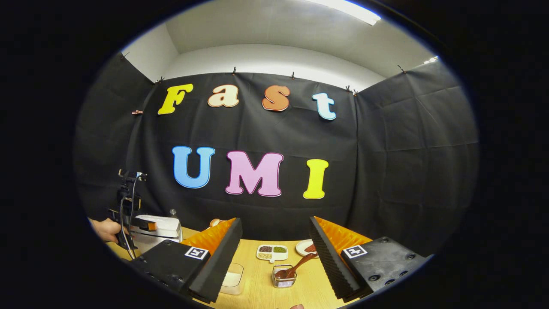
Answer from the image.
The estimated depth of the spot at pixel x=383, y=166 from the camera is 72.5 cm.
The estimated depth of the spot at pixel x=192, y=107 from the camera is 85.0 cm.
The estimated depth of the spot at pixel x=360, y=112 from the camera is 95.6 cm.
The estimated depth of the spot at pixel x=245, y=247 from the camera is 59.9 cm.
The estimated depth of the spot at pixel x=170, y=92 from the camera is 82.3 cm.
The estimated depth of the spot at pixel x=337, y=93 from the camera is 101.7 cm.
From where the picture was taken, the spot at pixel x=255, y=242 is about 67.6 cm away.
